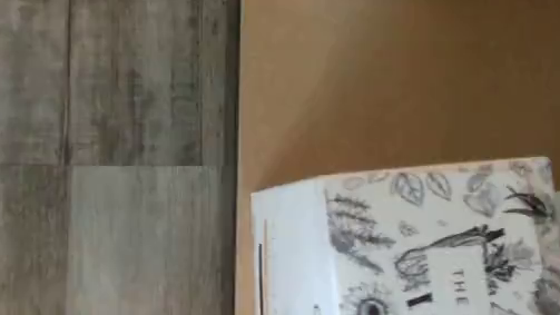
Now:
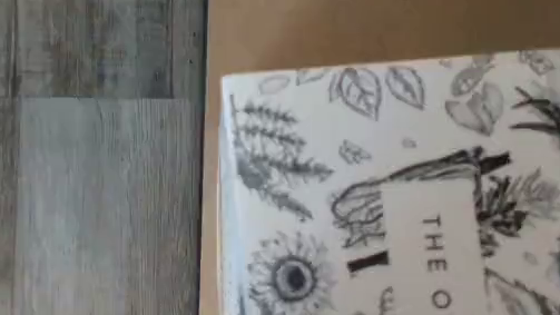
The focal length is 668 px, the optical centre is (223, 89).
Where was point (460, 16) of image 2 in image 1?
[446, 99]
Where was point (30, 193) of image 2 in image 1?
[79, 250]
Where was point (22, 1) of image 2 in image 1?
[74, 83]
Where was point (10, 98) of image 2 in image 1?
[63, 166]
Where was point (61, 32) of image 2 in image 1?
[107, 110]
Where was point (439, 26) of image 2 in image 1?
[429, 107]
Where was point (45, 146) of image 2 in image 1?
[92, 208]
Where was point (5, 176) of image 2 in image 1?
[57, 235]
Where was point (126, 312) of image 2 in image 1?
out of view
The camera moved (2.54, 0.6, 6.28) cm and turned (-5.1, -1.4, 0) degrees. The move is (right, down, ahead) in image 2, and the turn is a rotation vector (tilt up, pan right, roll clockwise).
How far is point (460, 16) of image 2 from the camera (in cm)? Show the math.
Same point in image 1: (446, 99)
Lens distortion: small
Without the rotation = (446, 99) rotated by (5.1, 1.4, 0) degrees = (465, 39)
Shift in y = 39 - 16 = 23 px
Pixels from centre = 39 - 89 = -50 px
Depth = (focal length * move down - pixels from centre * move ahead) / shift = (668 * 0.6 - (-50) * 6.28) / 23 = (400.8 - (-314)) / 23 = 714.8 / 23 = 31.1 cm
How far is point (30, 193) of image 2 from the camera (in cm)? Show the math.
Same point in image 1: (79, 250)
Lens distortion: small
Without the rotation = (79, 250) rotated by (5.1, 1.4, 0) degrees = (98, 188)
Shift in x = 98 - 30 = 68 px
Pixels from centre = 98 - 223 = -125 px
Depth = (focal length * move right - pixels from centre * move ahead) / shift = (668 * 2.54 - (-125) * 6.28) / 68 = (1696.72 - (-785)) / 68 = 2481.72 / 68 = 36.5 cm
